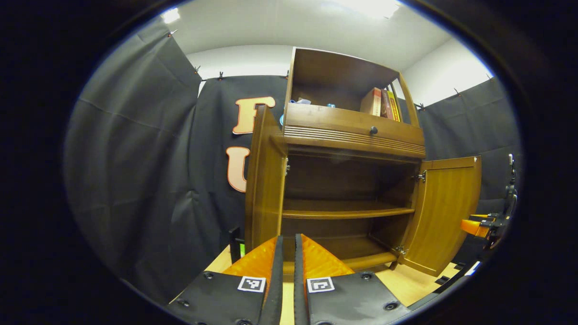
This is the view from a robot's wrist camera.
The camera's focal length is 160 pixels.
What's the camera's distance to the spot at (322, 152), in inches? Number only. 17.8
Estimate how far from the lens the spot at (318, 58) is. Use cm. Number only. 62.3
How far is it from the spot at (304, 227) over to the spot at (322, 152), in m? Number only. 0.557
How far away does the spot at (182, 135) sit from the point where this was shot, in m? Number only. 0.771
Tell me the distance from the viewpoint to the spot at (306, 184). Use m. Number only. 0.770
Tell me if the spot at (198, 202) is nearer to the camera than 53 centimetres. no
